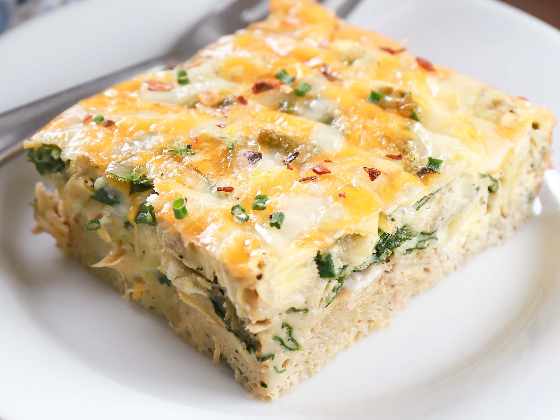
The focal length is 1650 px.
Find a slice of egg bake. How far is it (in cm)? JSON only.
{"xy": [289, 185], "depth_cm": 31.5}
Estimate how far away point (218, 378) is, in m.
0.316
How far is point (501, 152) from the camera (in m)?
0.329
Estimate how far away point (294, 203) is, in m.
0.311
